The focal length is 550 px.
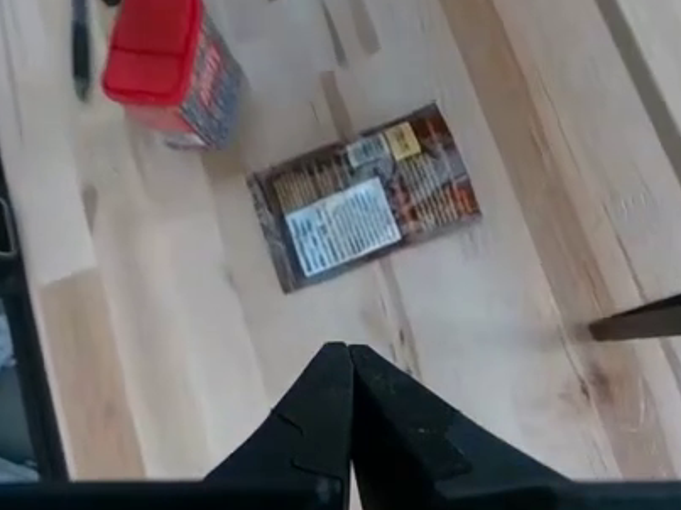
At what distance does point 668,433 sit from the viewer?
12.09 inches

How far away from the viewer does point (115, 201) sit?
1.180 feet

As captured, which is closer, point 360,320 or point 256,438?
point 256,438

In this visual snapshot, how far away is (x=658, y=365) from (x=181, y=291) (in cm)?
28.3

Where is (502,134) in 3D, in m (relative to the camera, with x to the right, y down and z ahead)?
(0.097, -0.073, 0.341)

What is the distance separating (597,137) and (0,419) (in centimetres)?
128.3

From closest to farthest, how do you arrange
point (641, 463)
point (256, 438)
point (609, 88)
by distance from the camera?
point (256, 438) → point (641, 463) → point (609, 88)

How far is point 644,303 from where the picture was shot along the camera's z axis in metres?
0.319

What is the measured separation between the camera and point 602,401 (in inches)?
12.32

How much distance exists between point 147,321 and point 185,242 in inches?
2.25

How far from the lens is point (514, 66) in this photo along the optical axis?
1.139 ft

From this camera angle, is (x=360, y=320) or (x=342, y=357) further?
(x=360, y=320)

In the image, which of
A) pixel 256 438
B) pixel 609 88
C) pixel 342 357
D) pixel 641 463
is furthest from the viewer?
pixel 609 88

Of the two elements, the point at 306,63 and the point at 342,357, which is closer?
the point at 342,357

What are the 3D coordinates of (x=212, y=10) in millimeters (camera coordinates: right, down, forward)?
(-90, -169, 375)

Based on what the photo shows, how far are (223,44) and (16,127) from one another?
6.73 inches

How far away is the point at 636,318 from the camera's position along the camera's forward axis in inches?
10.02

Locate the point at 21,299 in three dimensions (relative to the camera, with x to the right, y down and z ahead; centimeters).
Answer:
(-21.9, 3.1, 35.4)

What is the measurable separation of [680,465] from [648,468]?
0.016 metres

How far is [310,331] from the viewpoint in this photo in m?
0.334

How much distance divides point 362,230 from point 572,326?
13.2 cm

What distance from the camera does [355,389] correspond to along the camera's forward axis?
0.276 feet

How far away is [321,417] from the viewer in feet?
0.233
